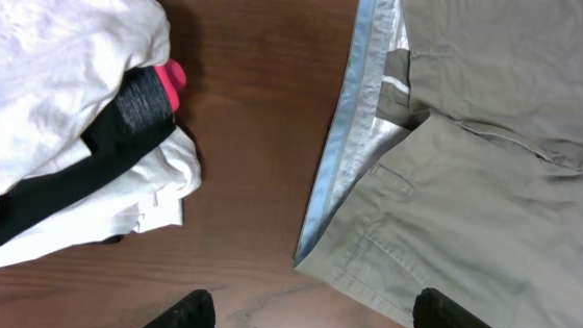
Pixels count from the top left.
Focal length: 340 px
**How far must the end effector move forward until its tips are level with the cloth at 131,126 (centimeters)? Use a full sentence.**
To be level with the cloth at 131,126, the gripper must still advance 18.5 centimeters.

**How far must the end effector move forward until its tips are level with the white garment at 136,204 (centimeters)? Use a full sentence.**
To be level with the white garment at 136,204, the gripper must still advance 18.6 centimeters.

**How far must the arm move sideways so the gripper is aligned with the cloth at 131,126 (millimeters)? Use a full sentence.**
Relative to the jaws, the side-to-side position of the cloth at 131,126 is 144 millimeters to the left.

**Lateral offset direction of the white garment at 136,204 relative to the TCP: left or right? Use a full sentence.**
To line up with the white garment at 136,204, the gripper must shift left.

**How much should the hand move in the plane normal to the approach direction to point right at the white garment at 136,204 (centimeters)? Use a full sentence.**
The sideways and vertical offset from the gripper's axis to the white garment at 136,204 is 15.7 centimeters to the left and 7.1 centimeters down.

